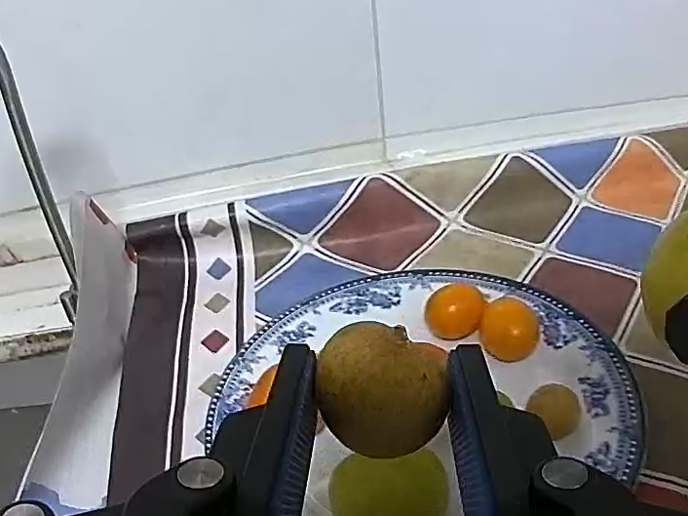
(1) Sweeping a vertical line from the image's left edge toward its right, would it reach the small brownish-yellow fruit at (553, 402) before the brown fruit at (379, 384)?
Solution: No
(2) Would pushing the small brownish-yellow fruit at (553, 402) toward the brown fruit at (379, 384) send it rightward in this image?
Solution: No
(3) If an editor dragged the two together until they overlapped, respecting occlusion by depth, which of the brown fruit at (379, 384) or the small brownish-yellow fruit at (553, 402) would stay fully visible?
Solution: The brown fruit
